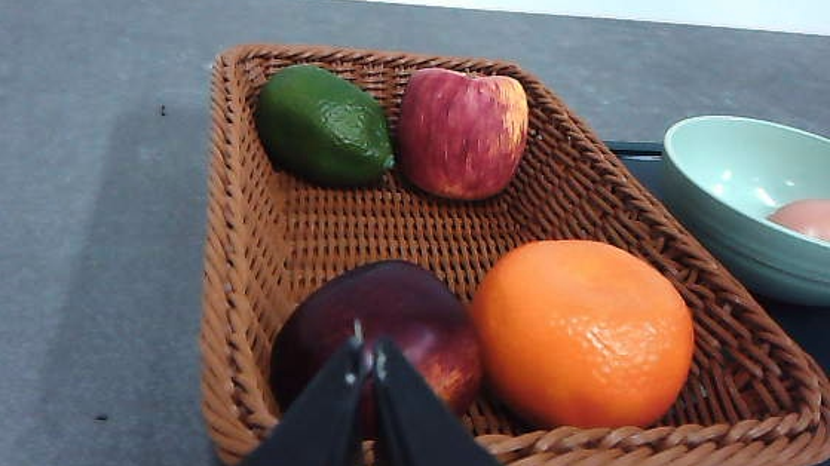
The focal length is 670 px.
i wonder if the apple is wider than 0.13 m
No.

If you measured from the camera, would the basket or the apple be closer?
basket

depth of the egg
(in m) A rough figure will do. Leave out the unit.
0.36

